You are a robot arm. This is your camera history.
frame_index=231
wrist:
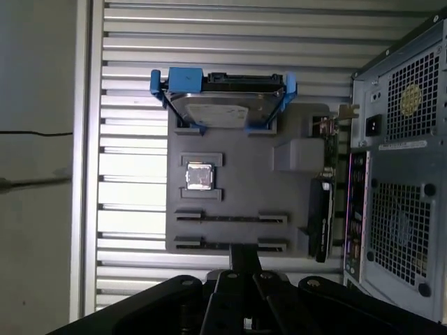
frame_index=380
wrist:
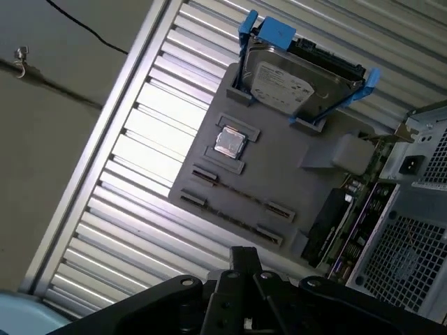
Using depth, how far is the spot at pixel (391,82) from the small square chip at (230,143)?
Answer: 0.237 m
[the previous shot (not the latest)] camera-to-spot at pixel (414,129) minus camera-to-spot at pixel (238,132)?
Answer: -0.101 m
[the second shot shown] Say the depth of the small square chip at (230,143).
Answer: 0.357 m
